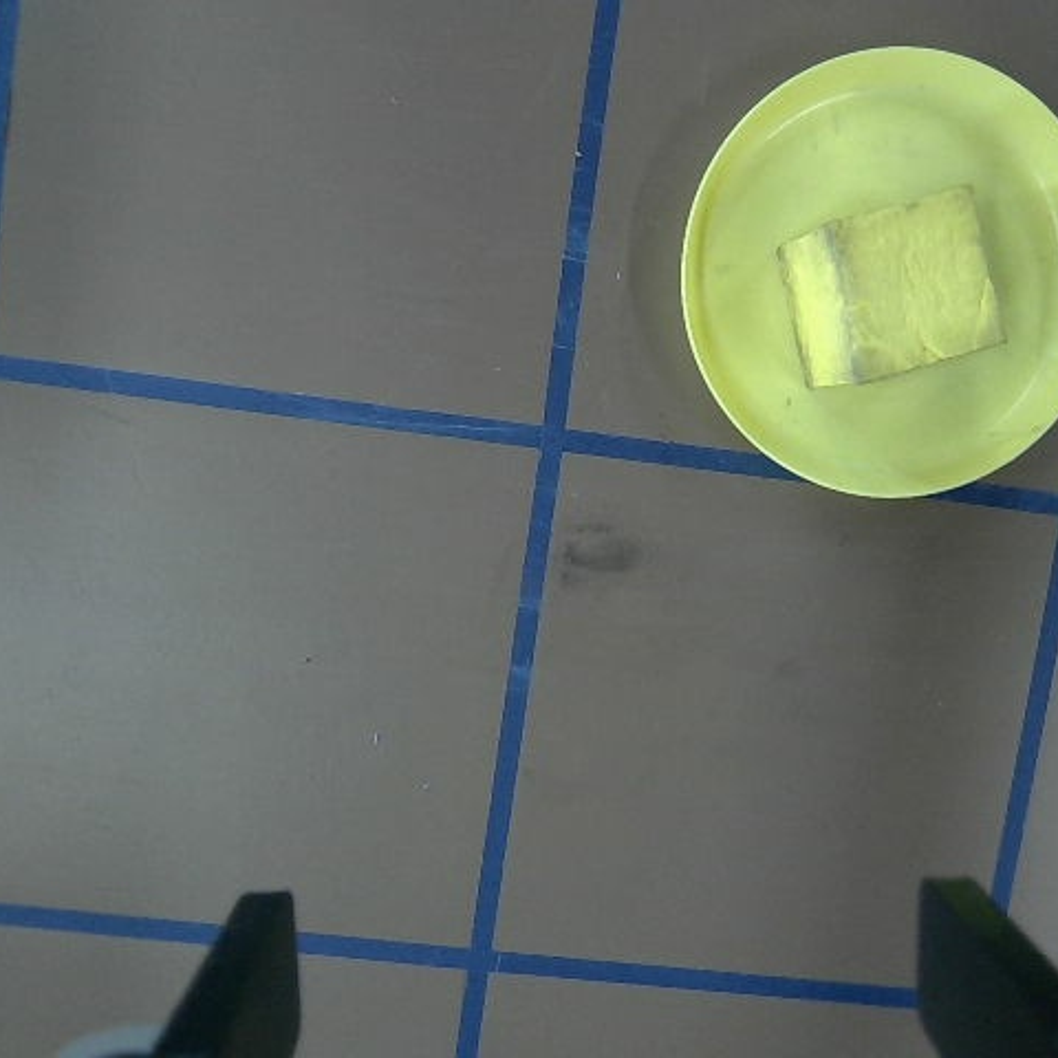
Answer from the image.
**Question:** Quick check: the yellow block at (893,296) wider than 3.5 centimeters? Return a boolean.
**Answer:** true

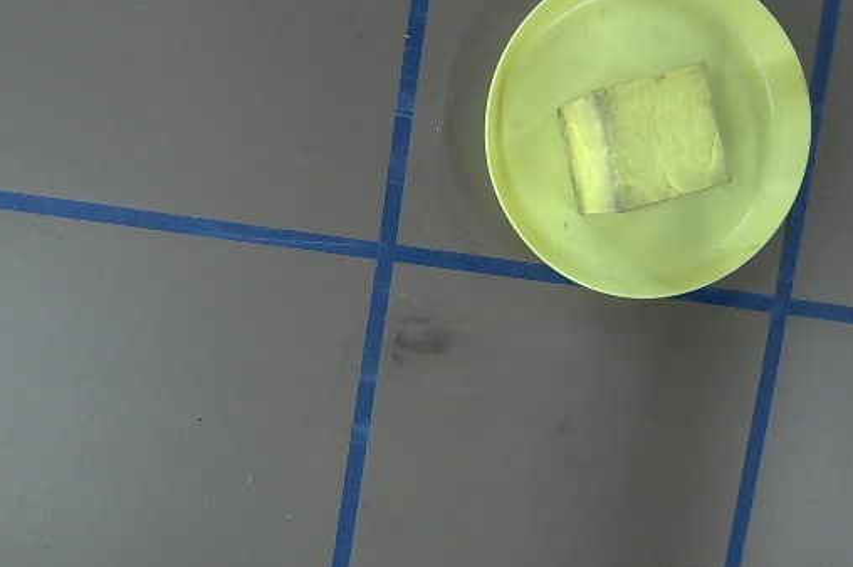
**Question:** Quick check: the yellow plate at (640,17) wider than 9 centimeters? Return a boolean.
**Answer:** true

